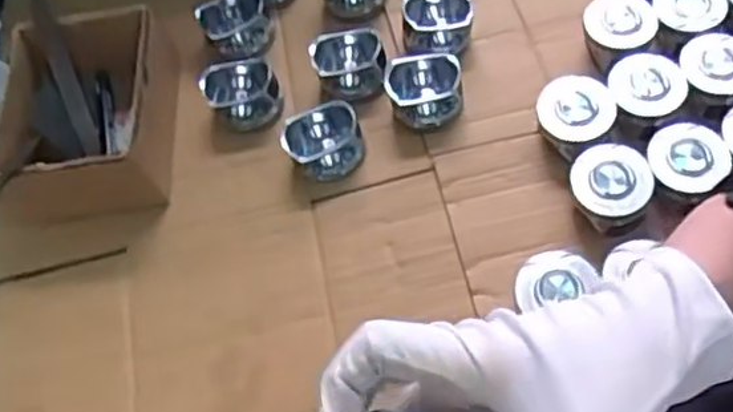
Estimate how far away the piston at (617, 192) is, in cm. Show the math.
Opposite edges: (608, 142), (608, 232)
Physical span ~ 8.7 cm
Span in the image = 232 - 142 = 90 px
Focal length ~ 830 px
Depth = focal length * physical span / span in the image = 830 * 8.7 / 90 = 80.2 cm
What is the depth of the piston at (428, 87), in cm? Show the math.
Opposite edges: (423, 53), (423, 132)
Physical span ~ 8.2 cm
Span in the image = 132 - 53 = 79 px
Depth = focal length * physical span / span in the image = 830 * 8.2 / 79 = 86.2 cm
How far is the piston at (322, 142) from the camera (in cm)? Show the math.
Opposite edges: (280, 142), (364, 142)
Physical span ~ 8.7 cm
Span in the image = 364 - 280 = 84 px
Depth = focal length * physical span / span in the image = 830 * 8.7 / 84 = 86.0 cm
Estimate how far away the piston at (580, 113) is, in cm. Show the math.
Opposite edges: (543, 137), (608, 90)
Physical span ~ 8.2 cm
Span in the image = sqrt((608 - 543)**2 + (137 - 90)**2) = 80 px
Depth = focal length * physical span / span in the image = 830 * 8.2 / 80 = 85.1 cm
